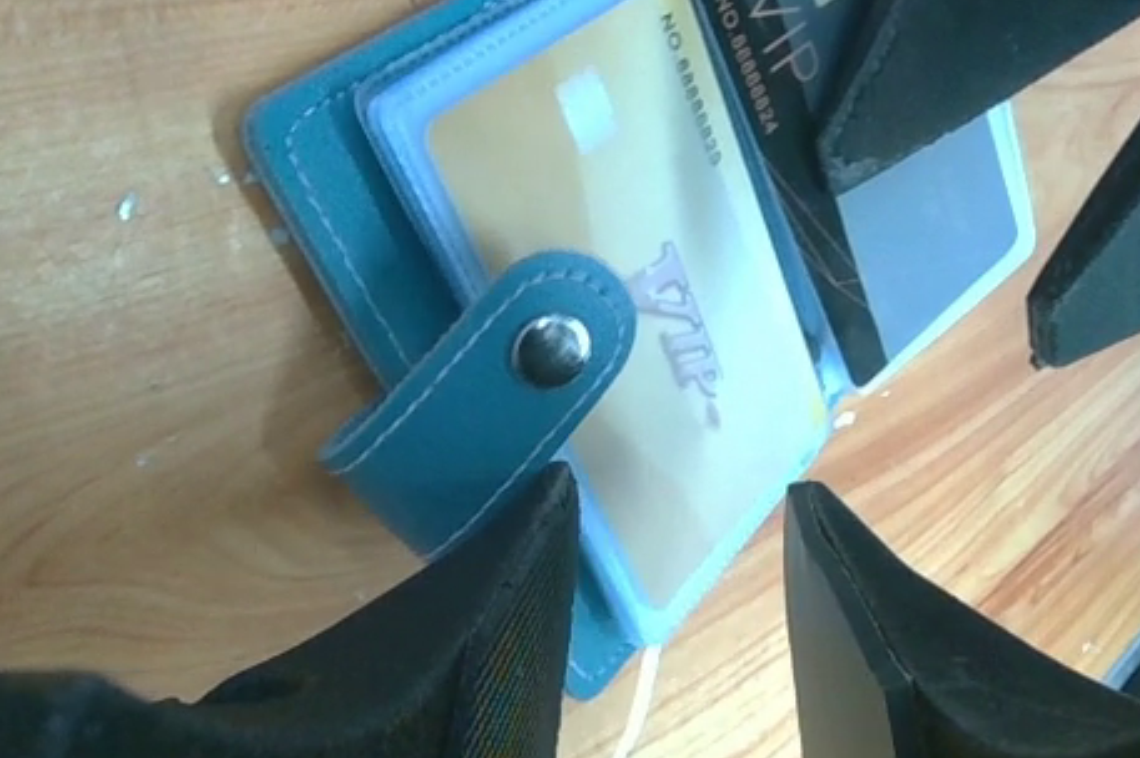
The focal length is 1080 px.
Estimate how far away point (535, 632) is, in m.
0.105
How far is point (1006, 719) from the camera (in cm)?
7.0
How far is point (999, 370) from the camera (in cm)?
27.7
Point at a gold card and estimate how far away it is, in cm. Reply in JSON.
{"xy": [659, 255], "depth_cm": 16.5}
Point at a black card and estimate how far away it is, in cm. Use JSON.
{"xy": [784, 6], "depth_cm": 17.7}
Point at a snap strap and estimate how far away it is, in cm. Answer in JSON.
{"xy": [487, 392], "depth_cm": 13.1}
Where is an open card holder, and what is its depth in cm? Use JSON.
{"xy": [310, 168], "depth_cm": 12.8}
